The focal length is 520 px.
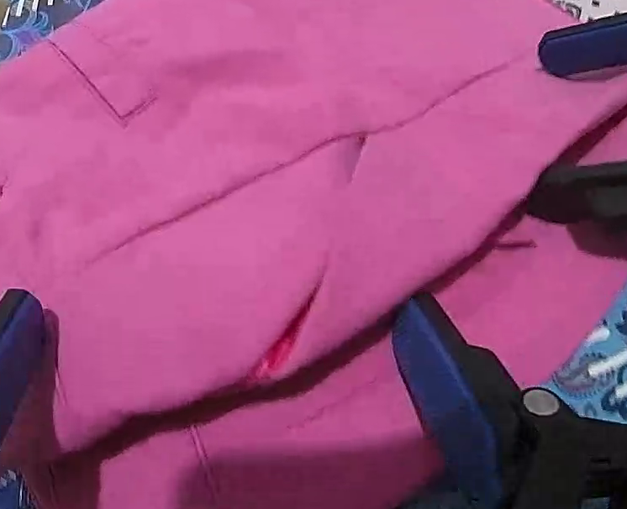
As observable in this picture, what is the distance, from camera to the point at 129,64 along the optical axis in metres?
0.16

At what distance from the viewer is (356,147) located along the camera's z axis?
145mm

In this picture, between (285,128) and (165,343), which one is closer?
(165,343)

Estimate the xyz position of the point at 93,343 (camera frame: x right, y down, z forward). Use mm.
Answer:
(-50, 22, 111)

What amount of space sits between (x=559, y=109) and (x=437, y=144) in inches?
2.05

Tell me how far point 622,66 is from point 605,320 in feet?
0.35

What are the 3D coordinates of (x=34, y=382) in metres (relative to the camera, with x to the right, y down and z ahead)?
(-0.064, 0.033, 0.107)

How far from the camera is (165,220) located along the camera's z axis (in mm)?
130

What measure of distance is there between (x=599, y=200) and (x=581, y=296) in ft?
0.08

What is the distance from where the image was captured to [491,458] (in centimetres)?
7.4

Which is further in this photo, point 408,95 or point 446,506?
point 408,95

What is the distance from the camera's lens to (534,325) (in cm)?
12.5

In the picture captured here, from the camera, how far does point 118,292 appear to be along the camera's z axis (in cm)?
11.7

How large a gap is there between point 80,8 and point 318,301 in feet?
0.79

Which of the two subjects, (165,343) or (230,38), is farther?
(230,38)

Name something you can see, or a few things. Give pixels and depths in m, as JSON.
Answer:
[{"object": "pink pants", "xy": [217, 156], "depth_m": 0.143}]

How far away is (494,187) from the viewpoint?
131 mm

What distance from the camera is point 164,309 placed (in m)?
0.11
